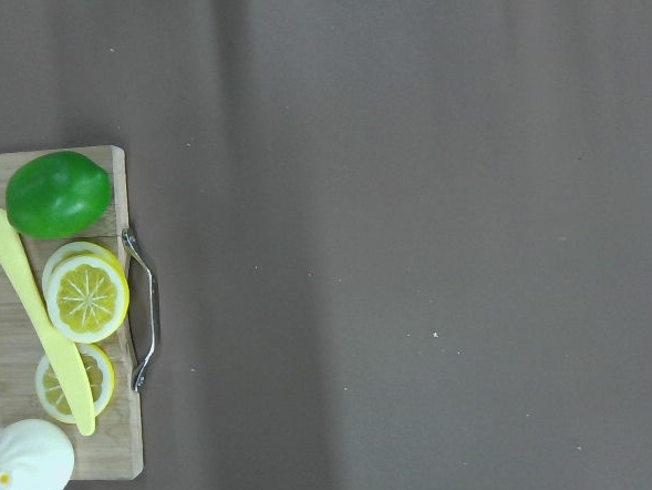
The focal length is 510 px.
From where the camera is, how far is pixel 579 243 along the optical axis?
34.6 cm

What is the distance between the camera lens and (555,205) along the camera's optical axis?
1.140ft

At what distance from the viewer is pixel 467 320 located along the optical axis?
355mm

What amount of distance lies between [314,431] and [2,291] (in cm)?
24.8

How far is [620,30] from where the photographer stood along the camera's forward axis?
0.340 metres

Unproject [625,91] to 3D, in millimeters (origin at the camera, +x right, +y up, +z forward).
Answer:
(203, 104, 341)

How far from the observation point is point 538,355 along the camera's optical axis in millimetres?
351

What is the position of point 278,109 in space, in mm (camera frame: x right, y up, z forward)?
(-34, 98, 367)

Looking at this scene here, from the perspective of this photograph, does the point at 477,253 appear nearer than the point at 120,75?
Yes

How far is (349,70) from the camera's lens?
0.361 m

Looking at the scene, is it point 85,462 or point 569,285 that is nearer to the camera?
point 569,285

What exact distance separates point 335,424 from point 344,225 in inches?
5.57

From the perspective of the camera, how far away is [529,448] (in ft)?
1.157

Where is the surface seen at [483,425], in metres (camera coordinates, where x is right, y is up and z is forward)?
(0.109, -0.125, 0.356)

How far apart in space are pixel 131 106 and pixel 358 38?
0.569 ft

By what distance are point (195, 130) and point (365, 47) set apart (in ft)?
0.447

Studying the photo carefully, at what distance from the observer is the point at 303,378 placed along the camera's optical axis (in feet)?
1.210

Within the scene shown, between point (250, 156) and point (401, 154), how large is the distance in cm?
10.8

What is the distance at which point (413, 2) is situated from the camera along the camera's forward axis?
0.355 metres

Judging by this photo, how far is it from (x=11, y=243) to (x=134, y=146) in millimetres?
109

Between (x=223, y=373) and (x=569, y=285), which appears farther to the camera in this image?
(x=223, y=373)
